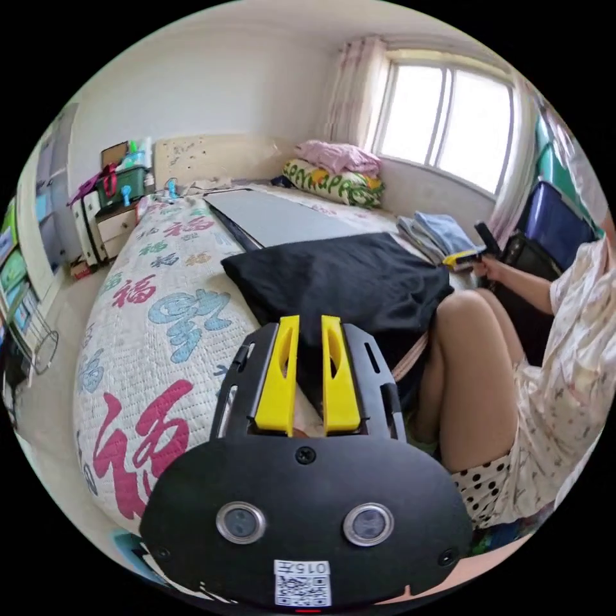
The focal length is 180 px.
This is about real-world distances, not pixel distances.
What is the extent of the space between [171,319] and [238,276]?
15.9 centimetres

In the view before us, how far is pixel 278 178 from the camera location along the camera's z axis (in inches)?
67.73

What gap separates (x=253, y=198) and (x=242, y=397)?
3.994 feet

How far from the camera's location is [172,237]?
1.600 feet

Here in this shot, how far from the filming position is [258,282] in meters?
0.344

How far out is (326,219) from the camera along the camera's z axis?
2.679ft

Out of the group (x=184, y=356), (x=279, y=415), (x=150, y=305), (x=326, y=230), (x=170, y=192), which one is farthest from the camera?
(x=170, y=192)

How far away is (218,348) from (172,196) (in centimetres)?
155.5

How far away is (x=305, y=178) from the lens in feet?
5.001

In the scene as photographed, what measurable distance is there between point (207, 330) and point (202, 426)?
5.99 inches

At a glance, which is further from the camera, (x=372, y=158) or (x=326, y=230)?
(x=372, y=158)

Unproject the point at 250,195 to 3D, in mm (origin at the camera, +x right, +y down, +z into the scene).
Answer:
(-407, -810, 1043)

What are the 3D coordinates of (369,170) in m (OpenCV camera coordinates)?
(0.558, -1.332, 1.313)

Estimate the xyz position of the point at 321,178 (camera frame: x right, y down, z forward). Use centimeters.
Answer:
(11.0, -125.6, 139.7)

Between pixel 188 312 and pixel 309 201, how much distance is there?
1292 mm

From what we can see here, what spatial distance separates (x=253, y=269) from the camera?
37.0 cm

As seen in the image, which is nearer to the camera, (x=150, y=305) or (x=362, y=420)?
(x=362, y=420)

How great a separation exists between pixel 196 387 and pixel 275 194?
1433 mm

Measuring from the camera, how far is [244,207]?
0.779 metres

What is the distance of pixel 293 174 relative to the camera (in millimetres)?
1613

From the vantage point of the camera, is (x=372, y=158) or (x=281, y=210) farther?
(x=372, y=158)

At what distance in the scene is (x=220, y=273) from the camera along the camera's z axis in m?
0.380

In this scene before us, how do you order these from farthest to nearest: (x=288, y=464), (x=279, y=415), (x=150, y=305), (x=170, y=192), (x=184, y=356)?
(x=170, y=192), (x=150, y=305), (x=184, y=356), (x=279, y=415), (x=288, y=464)
